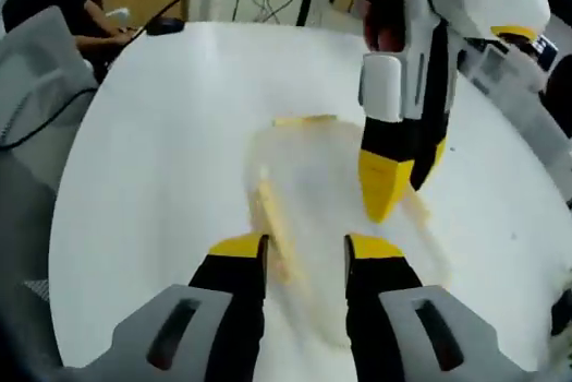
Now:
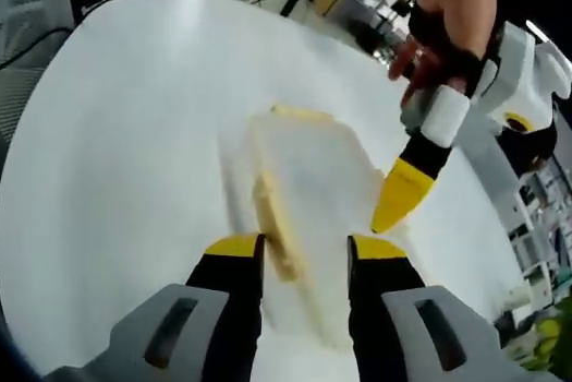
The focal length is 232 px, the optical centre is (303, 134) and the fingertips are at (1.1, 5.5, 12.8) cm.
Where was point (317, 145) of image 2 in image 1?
[317, 152]
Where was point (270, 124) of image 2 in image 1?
[269, 138]
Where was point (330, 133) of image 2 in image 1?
[332, 134]
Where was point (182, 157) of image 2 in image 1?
[203, 183]
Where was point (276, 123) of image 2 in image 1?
[274, 136]
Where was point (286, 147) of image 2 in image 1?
[284, 157]
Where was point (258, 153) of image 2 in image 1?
[256, 167]
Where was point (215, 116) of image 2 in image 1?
[230, 140]
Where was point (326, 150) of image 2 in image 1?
[327, 154]
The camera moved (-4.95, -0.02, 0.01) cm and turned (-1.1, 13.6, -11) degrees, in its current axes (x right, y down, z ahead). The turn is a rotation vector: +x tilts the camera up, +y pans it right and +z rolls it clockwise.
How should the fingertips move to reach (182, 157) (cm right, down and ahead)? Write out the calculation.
Same point in image 1: (203, 183)
Lens distortion: large, but it has little effect on this depth
Without the rotation = (203, 183) rotated by (1.1, -13.6, 11) degrees = (121, 157)
Disparity in x = 121 - 182 = -61 px
Pixels from centre = 121 - 303 = -182 px
Depth = (focal length × move right - pixels from centre × move ahead) / disparity = (232 × (-4.95) - (-182) × 0.01) / (-61) = (-1148.4 - (-1.82)) / (-61) = -1146.58 / (-61) = 18.8 cm
Right of the camera ≈ -10.9 cm
Down from the camera ≈ 2.1 cm
From the fingertips = (right, down, depth) - fingertips = (-10.9, 2.1, 18.8) - (1.1, 5.5, 12.8) = (-12.0, -3.4, 6.0) cm
Between the fingers? no
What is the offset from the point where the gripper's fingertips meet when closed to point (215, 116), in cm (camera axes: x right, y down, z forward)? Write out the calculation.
Same point in image 1: (230, 140)
Lens distortion: small
Without the rotation = (230, 140) rotated by (1.1, -13.6, 11) degrees = (164, 115)
Disparity in x = 164 - 215 = -51 px
Pixels from centre = 164 - 303 = -139 px
Depth = (focal length × move right - pixels from centre × move ahead) / disparity = (232 × (-4.95) - (-139) × 0.01) / (-51) = (-1148.4 - (-1.39)) / (-51) = -1147.01 / (-51) = 22.5 cm
Right of the camera ≈ -9.0 cm
Down from the camera ≈ -1.9 cm
From the fingertips = (right, down, depth) - fingertips = (-9.0, -1.9, 22.5) - (1.1, 5.5, 12.8) = (-10.1, -7.4, 9.7) cm
Between the fingers? no
